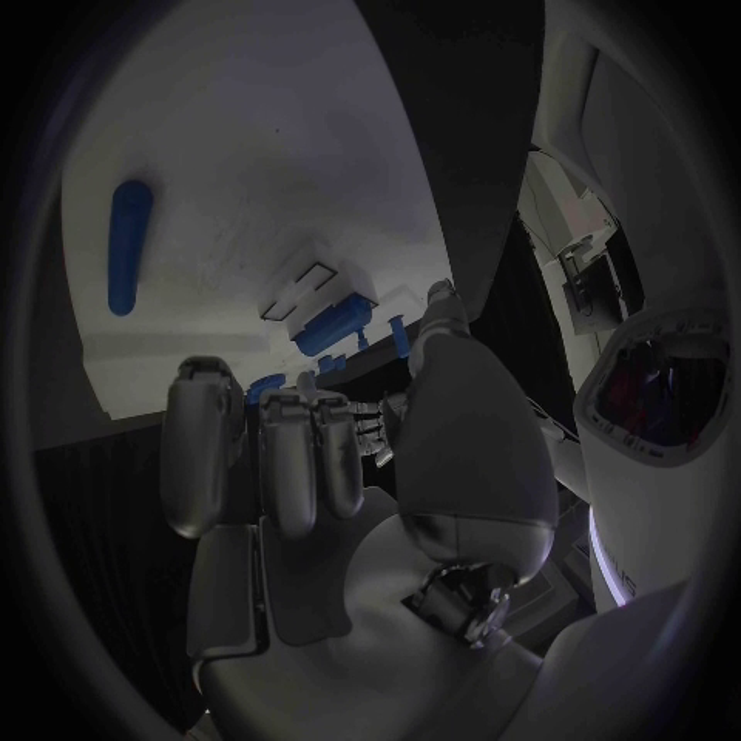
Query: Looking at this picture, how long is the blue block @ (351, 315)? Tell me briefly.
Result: 6.2 centimetres or so.
